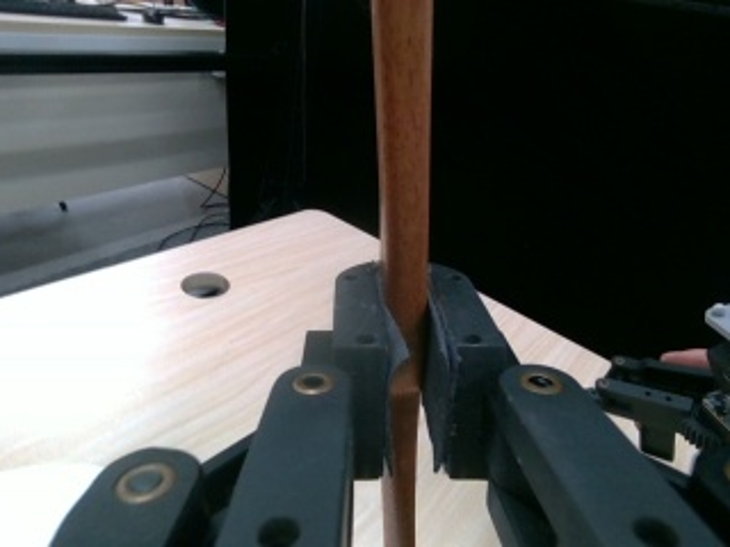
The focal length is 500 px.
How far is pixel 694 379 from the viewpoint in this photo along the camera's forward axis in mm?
275

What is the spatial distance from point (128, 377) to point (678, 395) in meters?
0.381

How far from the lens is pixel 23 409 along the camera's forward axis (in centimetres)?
34.8

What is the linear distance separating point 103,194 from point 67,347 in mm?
1822

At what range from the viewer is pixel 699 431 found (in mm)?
260

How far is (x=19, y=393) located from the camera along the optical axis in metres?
0.358

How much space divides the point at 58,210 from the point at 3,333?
1.671m

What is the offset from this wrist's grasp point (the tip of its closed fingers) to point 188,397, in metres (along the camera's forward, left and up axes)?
(0.271, 0.146, -0.090)

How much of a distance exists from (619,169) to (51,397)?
1102 millimetres

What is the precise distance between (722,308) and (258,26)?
1316 millimetres

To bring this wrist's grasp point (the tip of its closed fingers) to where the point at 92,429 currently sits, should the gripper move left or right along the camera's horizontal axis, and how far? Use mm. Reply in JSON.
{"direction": "left", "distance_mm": 200}

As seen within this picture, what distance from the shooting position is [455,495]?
35.2 cm

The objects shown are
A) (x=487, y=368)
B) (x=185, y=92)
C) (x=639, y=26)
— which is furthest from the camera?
(x=185, y=92)

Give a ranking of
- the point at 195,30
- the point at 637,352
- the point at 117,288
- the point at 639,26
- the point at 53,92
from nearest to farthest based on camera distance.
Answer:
the point at 117,288
the point at 639,26
the point at 637,352
the point at 53,92
the point at 195,30

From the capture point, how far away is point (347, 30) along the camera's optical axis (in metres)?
1.323

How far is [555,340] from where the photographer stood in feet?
1.789

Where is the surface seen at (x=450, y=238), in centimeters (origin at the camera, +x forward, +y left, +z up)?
(139.7, -23.8, 9.9)

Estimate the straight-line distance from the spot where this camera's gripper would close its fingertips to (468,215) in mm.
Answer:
1264

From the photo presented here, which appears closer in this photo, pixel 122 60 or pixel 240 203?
pixel 122 60

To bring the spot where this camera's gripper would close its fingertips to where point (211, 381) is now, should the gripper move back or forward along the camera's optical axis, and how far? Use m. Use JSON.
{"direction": "forward", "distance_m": 0.289}

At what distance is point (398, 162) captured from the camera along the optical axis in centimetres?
7.7

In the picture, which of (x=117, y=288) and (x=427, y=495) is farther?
(x=117, y=288)

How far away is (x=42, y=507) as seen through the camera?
0.919 feet

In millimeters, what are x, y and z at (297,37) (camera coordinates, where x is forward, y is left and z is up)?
(1353, 186, 649)

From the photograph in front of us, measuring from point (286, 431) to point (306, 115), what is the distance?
1521mm

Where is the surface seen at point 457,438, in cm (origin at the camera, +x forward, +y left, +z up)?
(7.8, -1.4, -2.6)

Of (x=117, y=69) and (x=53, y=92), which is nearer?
(x=117, y=69)
